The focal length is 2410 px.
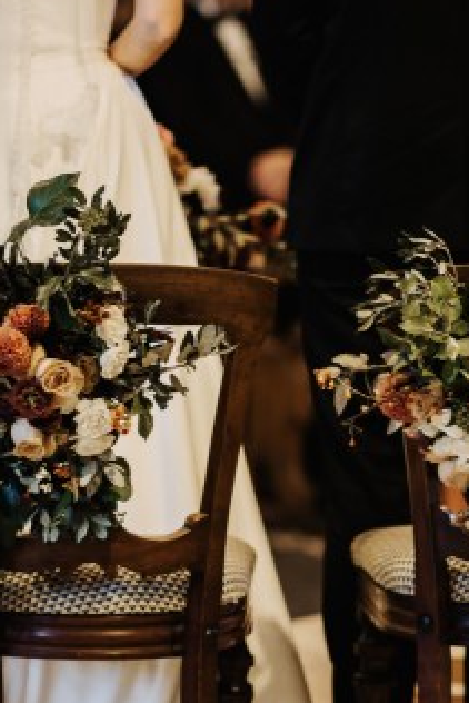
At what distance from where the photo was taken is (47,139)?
169 inches

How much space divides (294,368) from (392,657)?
4715 millimetres

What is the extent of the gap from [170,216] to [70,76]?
1.04ft

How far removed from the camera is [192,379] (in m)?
4.37

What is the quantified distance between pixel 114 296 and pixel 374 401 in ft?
1.50

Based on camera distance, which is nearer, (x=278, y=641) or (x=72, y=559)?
(x=72, y=559)

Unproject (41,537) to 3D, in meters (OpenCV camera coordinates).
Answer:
(-0.30, 0.29, 3.71)

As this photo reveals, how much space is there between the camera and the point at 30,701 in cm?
422

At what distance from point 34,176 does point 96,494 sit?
78 centimetres

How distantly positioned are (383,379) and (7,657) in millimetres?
884

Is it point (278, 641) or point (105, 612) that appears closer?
point (105, 612)

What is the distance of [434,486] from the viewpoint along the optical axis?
12.6 feet

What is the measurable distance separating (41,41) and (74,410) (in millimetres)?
930

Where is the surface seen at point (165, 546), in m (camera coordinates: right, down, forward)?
(-0.11, 0.30, 3.76)

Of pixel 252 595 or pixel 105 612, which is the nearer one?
pixel 105 612

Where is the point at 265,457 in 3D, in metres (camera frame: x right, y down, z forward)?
(0.12, 0.40, 9.23)

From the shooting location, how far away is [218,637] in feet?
12.6

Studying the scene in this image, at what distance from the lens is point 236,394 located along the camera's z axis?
12.5 feet

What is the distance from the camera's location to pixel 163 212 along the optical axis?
444cm

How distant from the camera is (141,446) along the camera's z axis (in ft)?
14.2

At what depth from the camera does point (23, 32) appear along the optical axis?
168 inches
